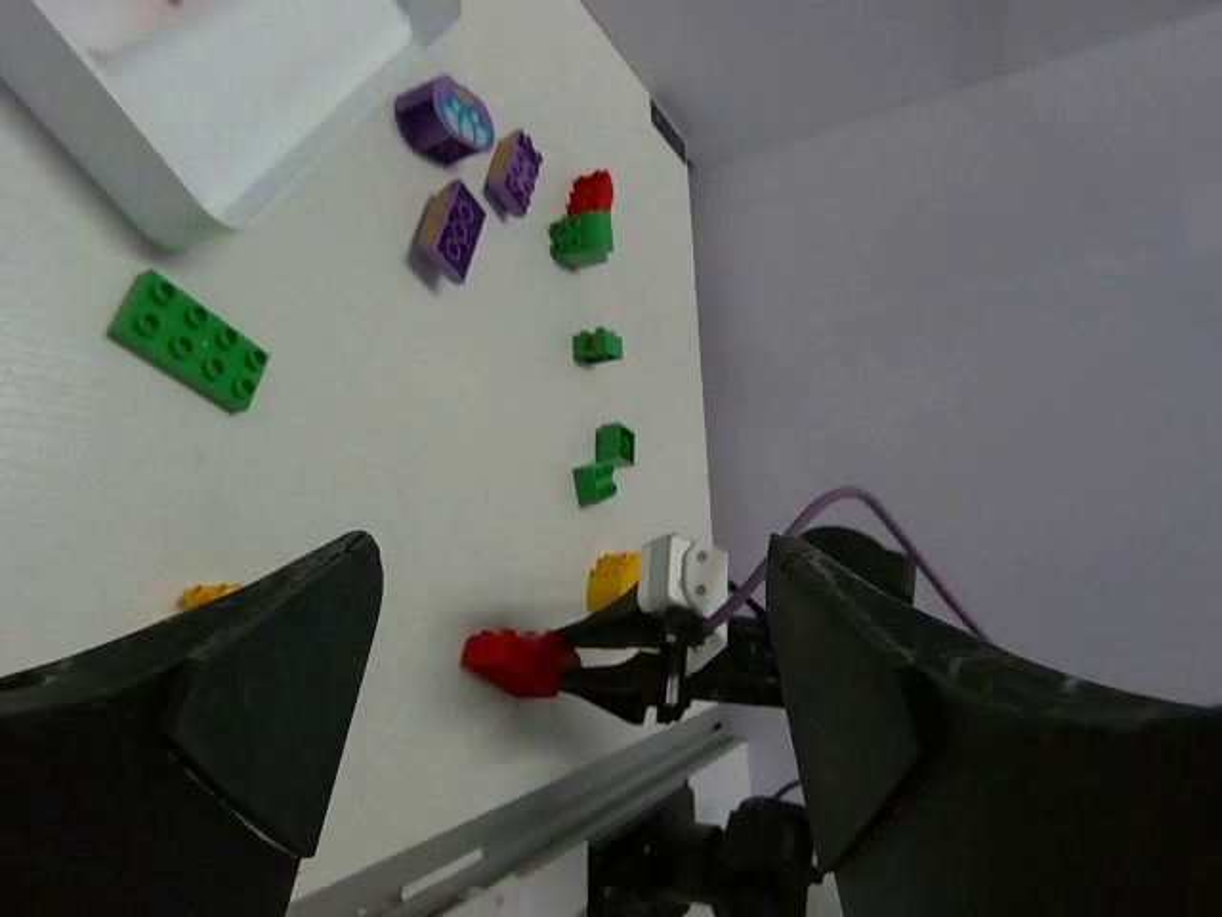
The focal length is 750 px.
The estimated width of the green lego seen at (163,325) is 3.2cm.
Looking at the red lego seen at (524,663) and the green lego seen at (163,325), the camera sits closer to the green lego.
